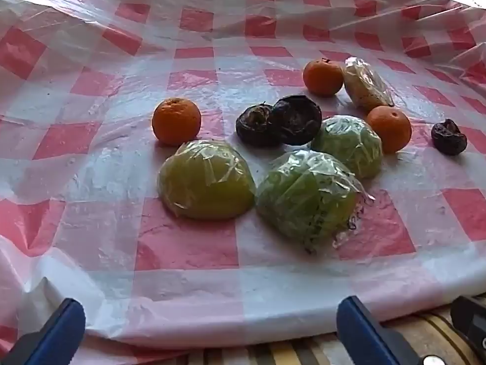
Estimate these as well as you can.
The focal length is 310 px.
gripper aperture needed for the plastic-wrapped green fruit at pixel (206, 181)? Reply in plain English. Around 2.3in across.
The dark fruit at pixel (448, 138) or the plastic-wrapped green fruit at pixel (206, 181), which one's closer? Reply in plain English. I'd say the plastic-wrapped green fruit.
